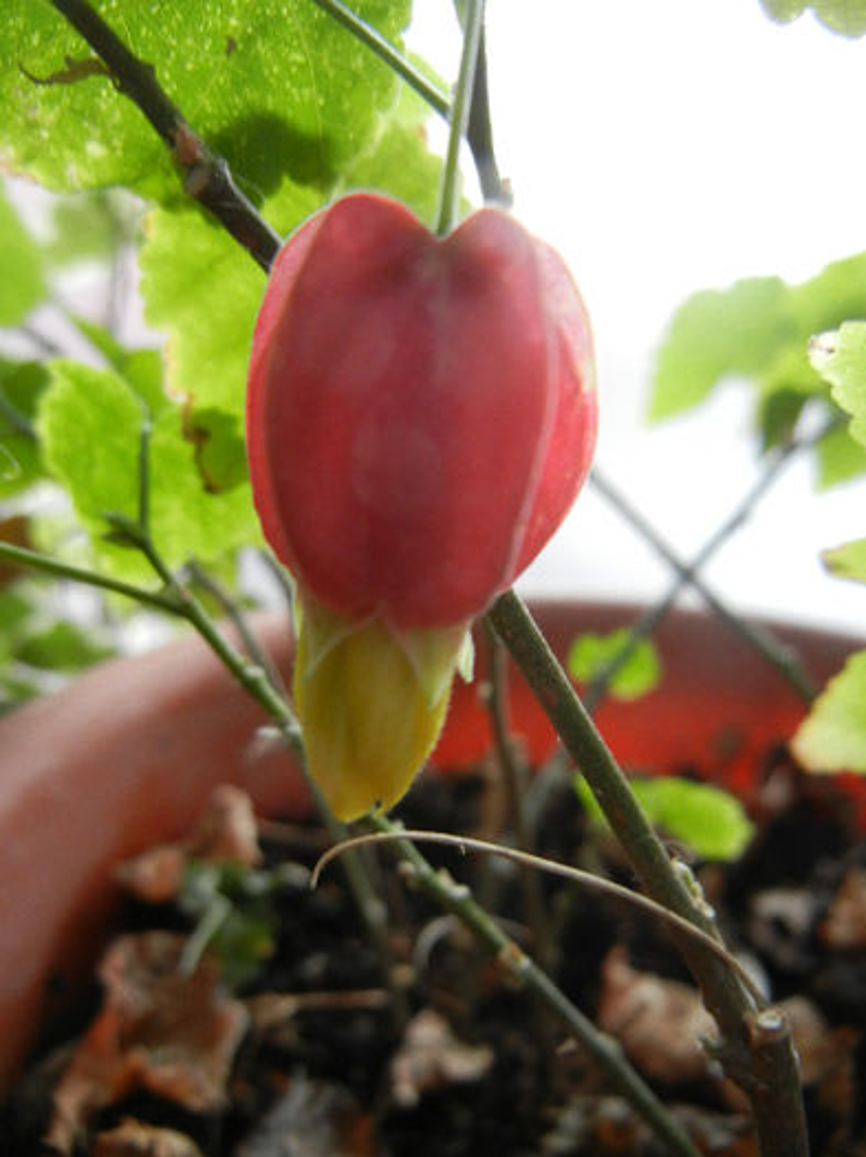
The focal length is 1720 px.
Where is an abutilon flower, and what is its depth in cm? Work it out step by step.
Pixel: (406, 461)
Edge pixels: (358, 814), (437, 236)
Apparent size = √((437 - 358)² + (814 - 236)²) = 583 px
True size ≈ 3.9 cm
Depth = focal length · true size / apparent size = 1720 · 3.9 / 583 = 11.5 cm
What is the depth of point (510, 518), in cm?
11.5
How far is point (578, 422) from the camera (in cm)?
12.0
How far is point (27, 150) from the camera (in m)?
0.146
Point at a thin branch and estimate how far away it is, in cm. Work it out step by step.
Pixel: (563, 873)
Edge pixels: (333, 847), (761, 992)
Apparent size = √((761 - 333)² + (992 - 847)²) = 452 px
True size ≈ 3.4 cm
Depth = focal length · true size / apparent size = 1720 · 3.4 / 452 = 12.9 cm
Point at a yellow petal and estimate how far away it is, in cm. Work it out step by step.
Pixel: (369, 704)
Edge pixels: (355, 818), (377, 620)
Apparent size = √((377 - 355)² + (818 - 620)²) = 199 px
True size ≈ 1.4 cm
Depth = focal length · true size / apparent size = 1720 · 1.4 / 199 = 12.1 cm
